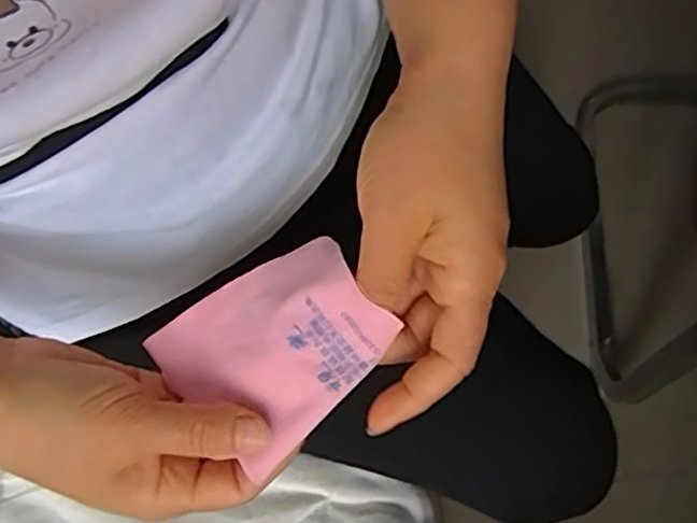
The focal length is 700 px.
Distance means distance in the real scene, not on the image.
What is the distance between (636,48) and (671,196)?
252mm

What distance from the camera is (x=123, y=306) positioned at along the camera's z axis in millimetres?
384

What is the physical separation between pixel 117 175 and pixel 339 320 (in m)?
0.125

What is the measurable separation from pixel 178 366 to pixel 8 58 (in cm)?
13.2

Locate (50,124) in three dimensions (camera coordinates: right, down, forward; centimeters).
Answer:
(-11.4, -5.2, 26.7)

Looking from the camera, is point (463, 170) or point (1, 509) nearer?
point (463, 170)

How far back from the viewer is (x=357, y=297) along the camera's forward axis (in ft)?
0.884

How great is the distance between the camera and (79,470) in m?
0.260

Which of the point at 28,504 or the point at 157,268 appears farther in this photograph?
the point at 28,504

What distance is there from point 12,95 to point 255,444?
0.505 ft

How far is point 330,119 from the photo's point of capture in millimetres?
363

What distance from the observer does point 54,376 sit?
0.868ft

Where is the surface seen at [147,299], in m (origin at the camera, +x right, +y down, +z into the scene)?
(-0.109, 0.021, 0.381)

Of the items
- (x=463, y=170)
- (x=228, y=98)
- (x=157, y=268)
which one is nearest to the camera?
(x=463, y=170)

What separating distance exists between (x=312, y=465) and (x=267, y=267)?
0.216m

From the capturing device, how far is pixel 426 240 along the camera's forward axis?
25.9cm

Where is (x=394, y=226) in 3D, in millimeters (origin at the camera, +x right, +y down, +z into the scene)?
(17, -13, 254)

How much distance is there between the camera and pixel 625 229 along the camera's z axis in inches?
41.03

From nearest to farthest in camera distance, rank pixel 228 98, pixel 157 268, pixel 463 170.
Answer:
pixel 463 170 → pixel 228 98 → pixel 157 268

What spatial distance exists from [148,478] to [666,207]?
93.7 centimetres

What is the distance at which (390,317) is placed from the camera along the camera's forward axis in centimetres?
26.7

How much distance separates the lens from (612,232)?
1048 millimetres

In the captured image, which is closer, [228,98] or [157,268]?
[228,98]
